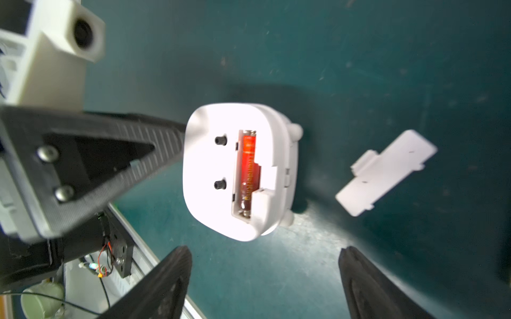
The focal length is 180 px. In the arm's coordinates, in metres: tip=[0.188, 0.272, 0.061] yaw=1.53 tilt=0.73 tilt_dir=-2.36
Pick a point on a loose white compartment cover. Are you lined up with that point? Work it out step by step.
Loose white compartment cover: pixel (384, 173)
Spot straight below the gripper: (304, 227)
Offset right in the picture ≈ 0.051 m
Offset up in the picture ≈ 0.042 m
Picture right, in the arm's axes = (cos(yaw), sin(yaw)) = (cos(1.53), sin(1.53)) = (0.041, 0.999)
Picture up, in the arm's axes = (-sin(yaw), cos(yaw)) = (-0.999, 0.041)
Move = offset right * picture right + offset up * picture up = 0.051 * (0.041, 0.999) + 0.042 * (-0.999, 0.041) = (-0.040, 0.053) m
Goal = tip + move = (0.188, 0.272) + (-0.040, 0.053) = (0.148, 0.325) m
Length of the move = sqrt((-0.040)^2 + 0.053^2) = 0.066 m
Lined up (within 0.02 m)? 0.066 >= 0.02, so no
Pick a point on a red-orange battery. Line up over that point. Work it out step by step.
Red-orange battery: pixel (248, 166)
Spot straight below the gripper: (304, 227)
Offset right in the picture ≈ -0.024 m
Offset up in the picture ≈ 0.045 m
Picture right, in the arm's axes = (cos(yaw), sin(yaw)) = (cos(1.53), sin(1.53)) = (0.041, 0.999)
Picture up, in the arm's axes = (-sin(yaw), cos(yaw)) = (-0.999, 0.041)
Move = offset right * picture right + offset up * picture up = -0.024 * (0.041, 0.999) + 0.045 * (-0.999, 0.041) = (-0.046, -0.022) m
Goal = tip + move = (0.188, 0.272) + (-0.046, -0.022) = (0.142, 0.250) m
Length of the move = sqrt((-0.046)^2 + (-0.022)^2) = 0.051 m
Lined up already (within 0.02 m)? 0.051 >= 0.02, so no
